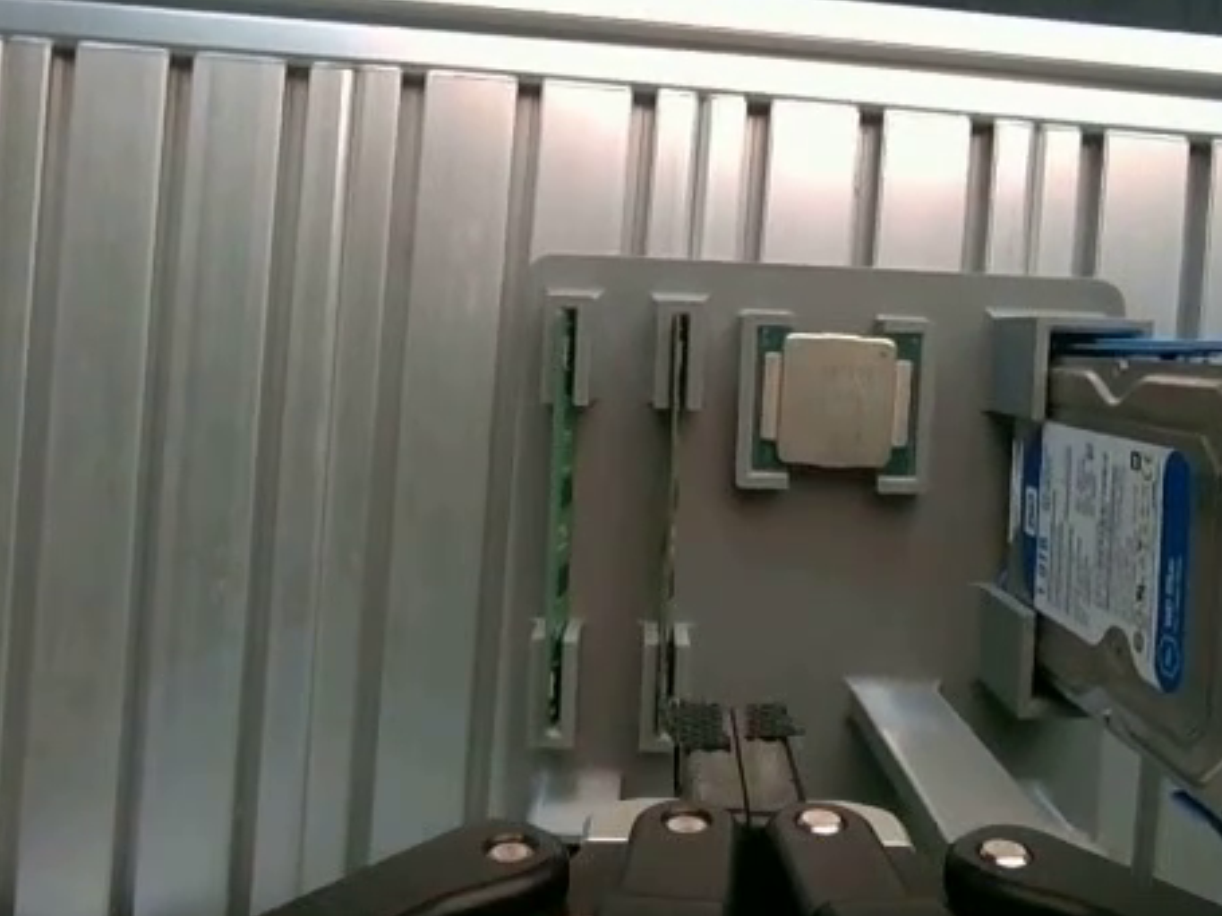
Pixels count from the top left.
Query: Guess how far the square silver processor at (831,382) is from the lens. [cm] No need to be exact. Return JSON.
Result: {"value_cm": 35}
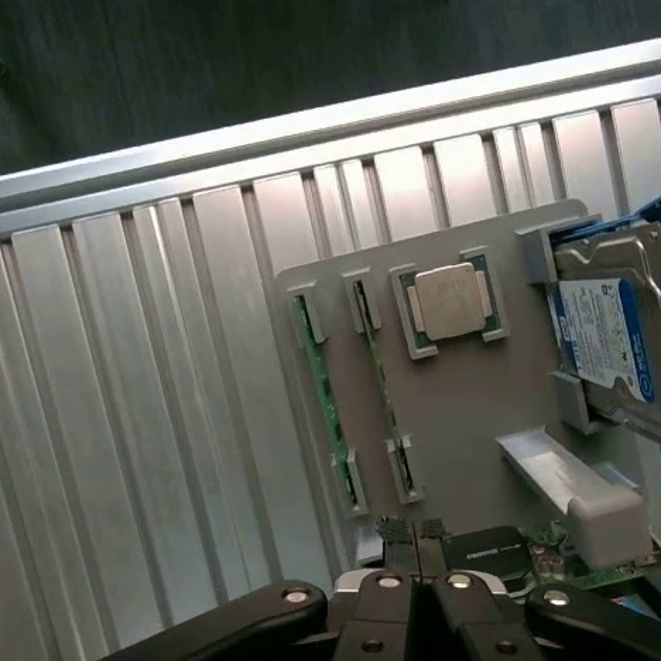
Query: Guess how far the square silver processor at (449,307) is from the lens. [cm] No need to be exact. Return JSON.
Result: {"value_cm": 35}
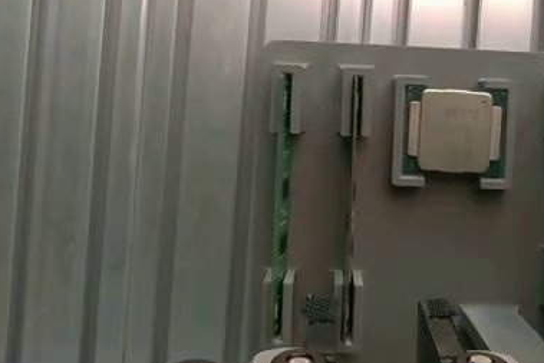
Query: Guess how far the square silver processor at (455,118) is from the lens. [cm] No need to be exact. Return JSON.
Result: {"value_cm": 30}
